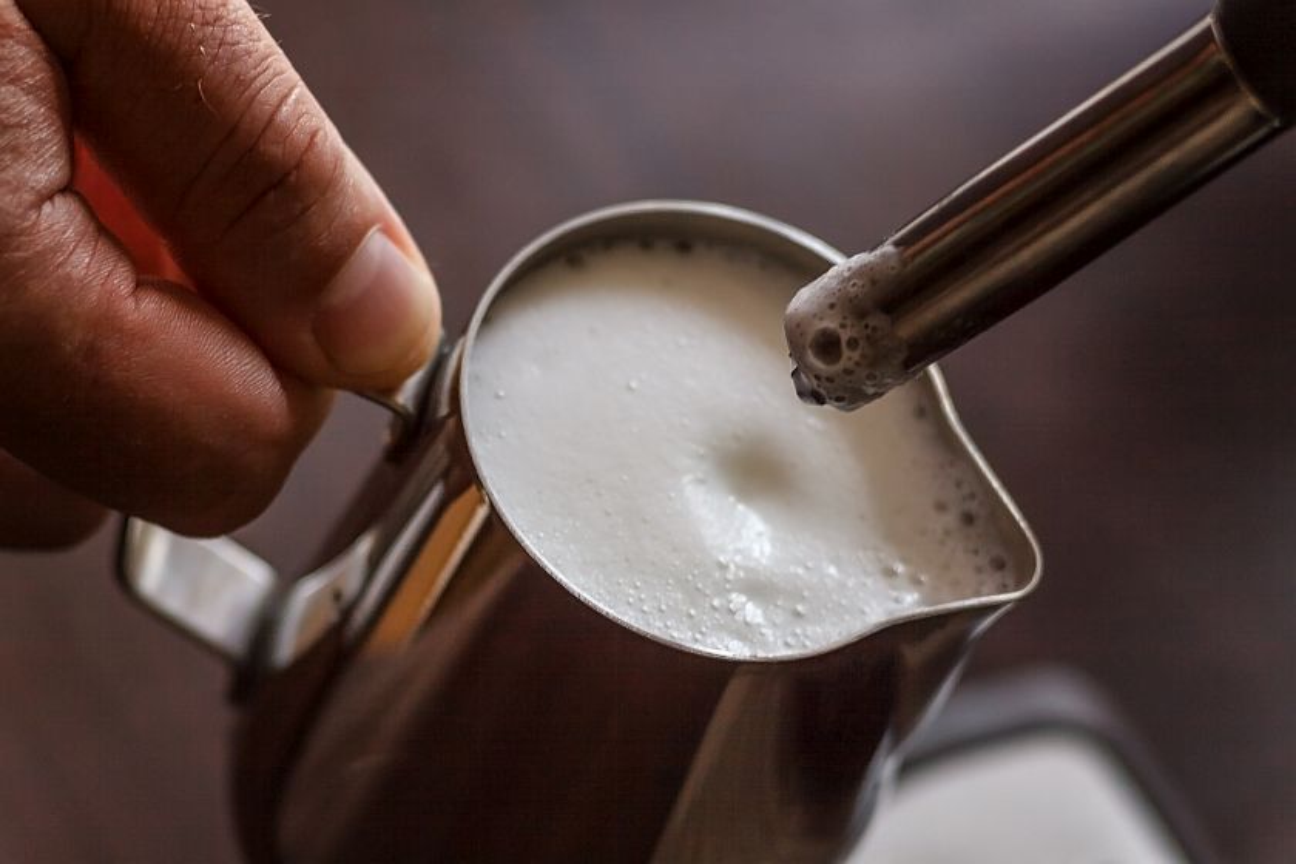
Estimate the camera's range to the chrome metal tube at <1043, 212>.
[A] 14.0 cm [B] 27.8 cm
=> B
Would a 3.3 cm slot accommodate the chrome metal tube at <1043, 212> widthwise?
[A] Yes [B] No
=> A
